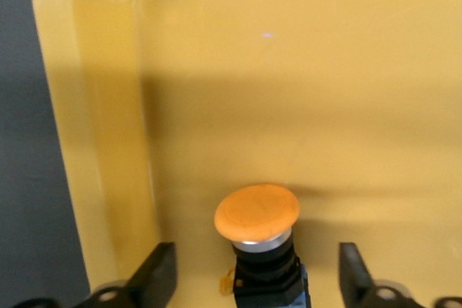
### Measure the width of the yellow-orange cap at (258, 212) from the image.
approximately 3.8 centimeters

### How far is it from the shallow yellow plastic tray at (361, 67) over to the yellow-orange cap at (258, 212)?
approximately 8.0 centimeters

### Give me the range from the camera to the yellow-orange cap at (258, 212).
approximately 15.4 centimeters

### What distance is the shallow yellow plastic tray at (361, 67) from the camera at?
approximately 15.4 centimeters

